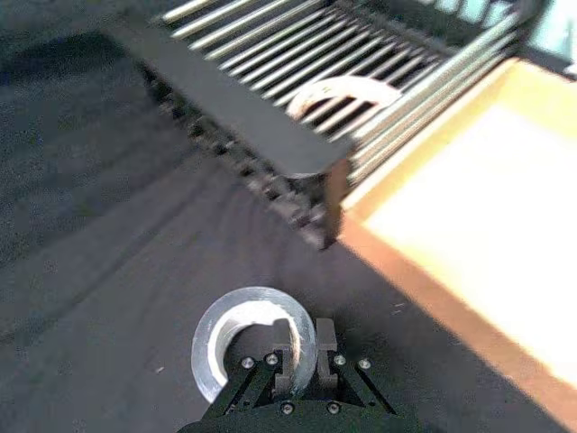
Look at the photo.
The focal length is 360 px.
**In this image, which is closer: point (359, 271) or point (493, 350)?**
point (493, 350)

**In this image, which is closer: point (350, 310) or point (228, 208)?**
point (350, 310)

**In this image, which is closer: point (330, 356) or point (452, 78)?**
point (330, 356)

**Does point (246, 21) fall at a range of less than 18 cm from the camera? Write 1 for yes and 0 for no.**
0

